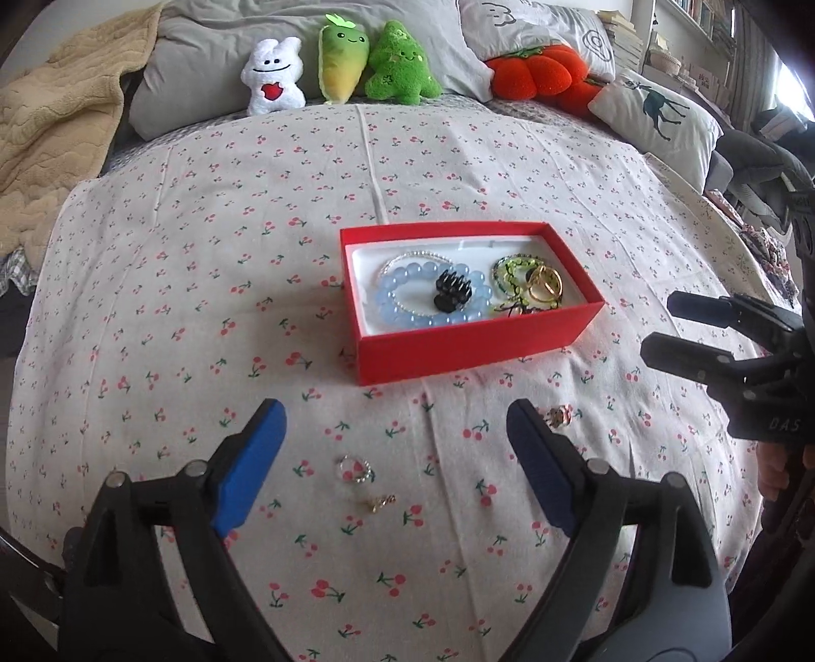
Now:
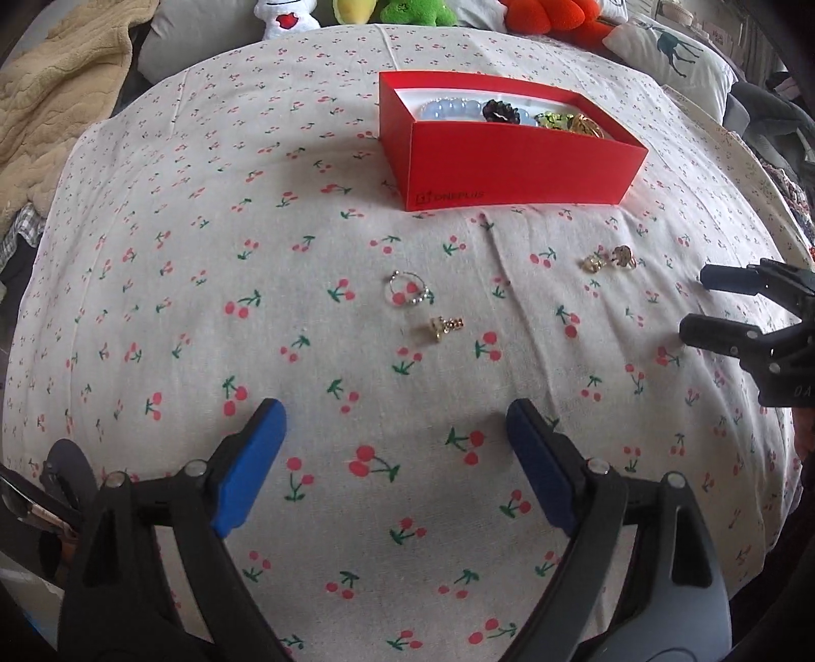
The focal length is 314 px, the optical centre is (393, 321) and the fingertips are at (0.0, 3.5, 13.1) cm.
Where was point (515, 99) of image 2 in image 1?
[478, 244]
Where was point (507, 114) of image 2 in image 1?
[459, 289]
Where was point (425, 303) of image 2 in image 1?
[367, 482]
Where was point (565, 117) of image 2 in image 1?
[526, 262]
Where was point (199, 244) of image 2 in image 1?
[185, 400]
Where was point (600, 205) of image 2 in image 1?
[549, 352]
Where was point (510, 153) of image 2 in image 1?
[453, 344]
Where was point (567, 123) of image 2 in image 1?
[525, 275]
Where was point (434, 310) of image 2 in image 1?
[374, 487]
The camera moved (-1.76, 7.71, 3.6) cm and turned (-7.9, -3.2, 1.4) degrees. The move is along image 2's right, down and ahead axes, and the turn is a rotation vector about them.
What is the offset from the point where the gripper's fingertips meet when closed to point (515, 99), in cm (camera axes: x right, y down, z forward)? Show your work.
Same point in image 1: (478, 244)
Lens distortion: too large to triangulate
Depth by eye: about 18.5 cm
Right of the camera: about 9.4 cm
Down from the camera: about -17.2 cm
Offset = (right, down, depth) - fingertips = (9.4, -17.2, 18.5) - (0.0, 3.5, 13.1) = (9.4, -20.7, 5.4) cm
Between the fingers? no
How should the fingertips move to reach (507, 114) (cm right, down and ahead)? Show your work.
Same point in image 1: (459, 289)
Lens distortion: too large to triangulate
Depth by eye: about 15.0 cm
Right of the camera: about 6.8 cm
Down from the camera: about -12.5 cm
Offset = (right, down, depth) - fingertips = (6.8, -12.5, 15.0) - (0.0, 3.5, 13.1) = (6.8, -16.0, 1.9) cm
Between the fingers? no
